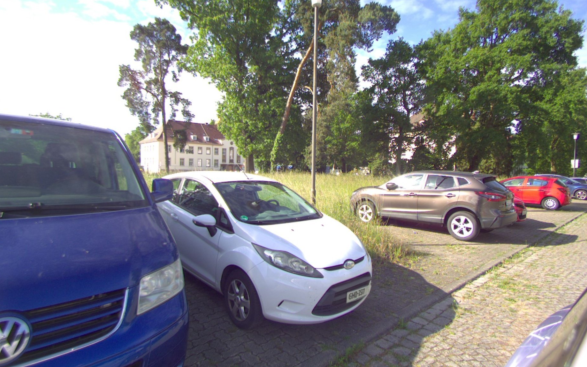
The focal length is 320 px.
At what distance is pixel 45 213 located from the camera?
1.75m

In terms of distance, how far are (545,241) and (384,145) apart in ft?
132

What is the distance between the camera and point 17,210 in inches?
66.3

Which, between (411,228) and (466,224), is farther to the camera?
(411,228)

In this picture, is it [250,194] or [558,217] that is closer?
[250,194]

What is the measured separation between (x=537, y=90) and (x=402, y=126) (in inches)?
898

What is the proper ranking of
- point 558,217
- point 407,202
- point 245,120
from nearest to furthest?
1. point 407,202
2. point 558,217
3. point 245,120

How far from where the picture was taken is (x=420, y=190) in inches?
325

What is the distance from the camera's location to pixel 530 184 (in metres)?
15.3

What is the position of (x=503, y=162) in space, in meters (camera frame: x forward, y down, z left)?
(57.37, -3.58, -37.34)

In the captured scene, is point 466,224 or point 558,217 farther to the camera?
point 558,217

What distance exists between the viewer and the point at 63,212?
187 cm

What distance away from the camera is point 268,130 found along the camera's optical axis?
3627 cm

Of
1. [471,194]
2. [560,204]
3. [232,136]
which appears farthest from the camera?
[232,136]

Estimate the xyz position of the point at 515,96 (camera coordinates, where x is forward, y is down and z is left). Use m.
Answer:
(37.46, -9.72, -25.87)

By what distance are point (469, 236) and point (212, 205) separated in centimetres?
599

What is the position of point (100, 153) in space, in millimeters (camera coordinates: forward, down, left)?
(3754, -349, 2333)

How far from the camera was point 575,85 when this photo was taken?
37.1m

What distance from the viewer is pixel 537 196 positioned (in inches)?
589

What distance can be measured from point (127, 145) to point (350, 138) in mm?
62133

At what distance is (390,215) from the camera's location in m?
9.02

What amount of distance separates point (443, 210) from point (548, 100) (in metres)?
42.3

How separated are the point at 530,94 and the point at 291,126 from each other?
37116 mm
